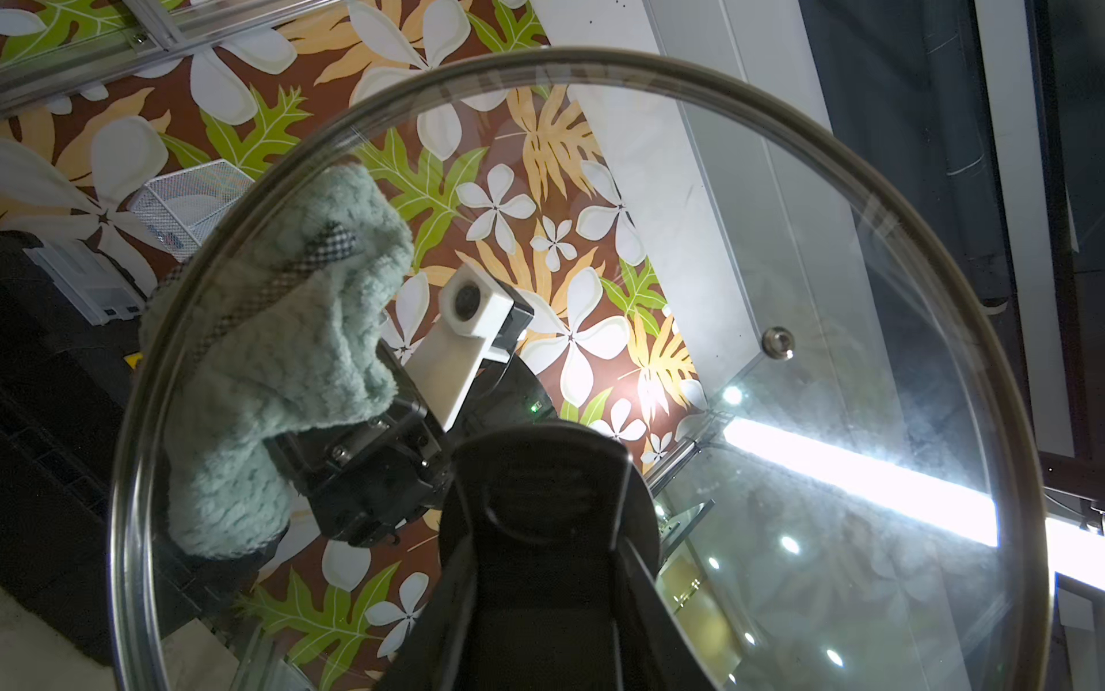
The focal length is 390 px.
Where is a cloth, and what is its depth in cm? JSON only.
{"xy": [281, 359], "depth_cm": 12.9}
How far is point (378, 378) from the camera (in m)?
0.139
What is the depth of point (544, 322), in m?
0.763
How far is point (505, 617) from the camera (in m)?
0.079
